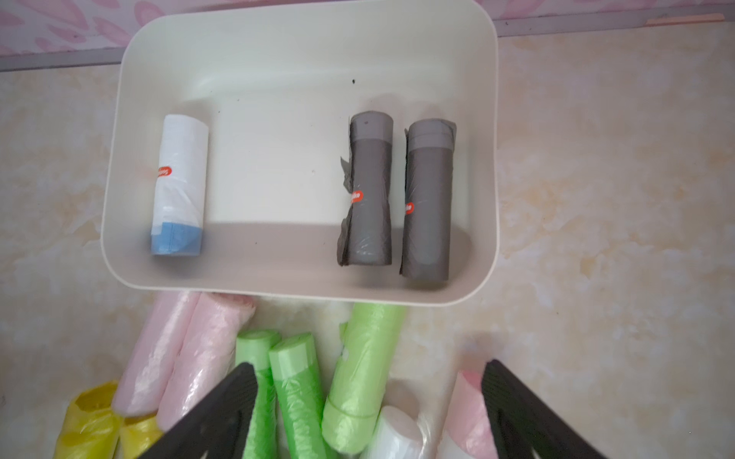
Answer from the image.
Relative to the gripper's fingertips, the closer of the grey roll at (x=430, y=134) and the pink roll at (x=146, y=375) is the grey roll.
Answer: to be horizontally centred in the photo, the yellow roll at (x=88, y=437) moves right.
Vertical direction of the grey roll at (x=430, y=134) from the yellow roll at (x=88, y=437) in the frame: up
